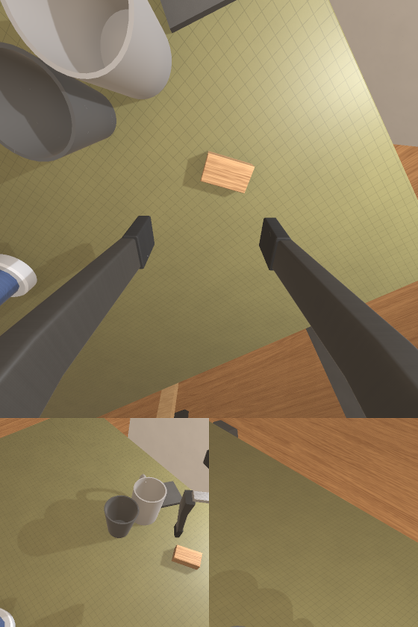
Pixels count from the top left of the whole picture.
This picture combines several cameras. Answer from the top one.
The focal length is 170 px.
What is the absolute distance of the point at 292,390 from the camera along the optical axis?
6.168ft

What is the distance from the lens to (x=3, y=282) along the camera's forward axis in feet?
0.963

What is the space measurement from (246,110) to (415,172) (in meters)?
1.160

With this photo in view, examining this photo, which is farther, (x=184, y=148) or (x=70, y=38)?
(x=184, y=148)

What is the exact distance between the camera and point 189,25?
17.4 cm

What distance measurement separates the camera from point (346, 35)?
1.531 ft

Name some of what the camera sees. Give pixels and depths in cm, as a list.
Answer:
- mug [97,42]: 17.4 cm
- cup [46,109]: 18.1 cm
- block [227,172]: 21.6 cm

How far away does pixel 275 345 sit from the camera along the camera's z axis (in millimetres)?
1517

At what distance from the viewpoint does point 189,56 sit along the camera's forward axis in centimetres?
18.4

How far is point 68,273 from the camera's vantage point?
32.7 centimetres

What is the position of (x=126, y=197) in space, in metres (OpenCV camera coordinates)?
(-0.121, -0.017, 0.257)

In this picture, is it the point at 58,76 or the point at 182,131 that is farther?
the point at 182,131

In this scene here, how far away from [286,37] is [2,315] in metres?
0.716

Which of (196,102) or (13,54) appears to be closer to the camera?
(13,54)

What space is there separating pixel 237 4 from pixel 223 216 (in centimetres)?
23.1

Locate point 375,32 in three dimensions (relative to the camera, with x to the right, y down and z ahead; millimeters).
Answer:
(390, -412, 407)

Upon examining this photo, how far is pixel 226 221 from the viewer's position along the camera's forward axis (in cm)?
27.0

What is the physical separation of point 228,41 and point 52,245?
1.291 feet
